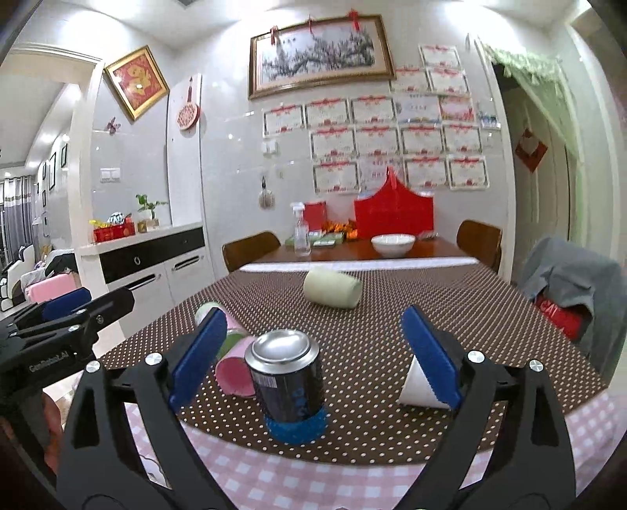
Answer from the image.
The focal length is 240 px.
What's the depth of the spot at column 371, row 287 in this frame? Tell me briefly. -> Roughly 0.587 meters from the viewpoint.
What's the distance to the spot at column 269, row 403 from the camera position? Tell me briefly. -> Looks like 0.174 meters.
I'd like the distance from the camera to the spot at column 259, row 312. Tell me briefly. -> 0.508 meters, roughly.
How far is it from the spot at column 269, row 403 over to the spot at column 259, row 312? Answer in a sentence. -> It's about 0.344 meters.
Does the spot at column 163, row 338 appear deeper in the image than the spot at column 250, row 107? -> no
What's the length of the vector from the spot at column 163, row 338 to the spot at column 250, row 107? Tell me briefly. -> About 1.523 meters, straight-line.
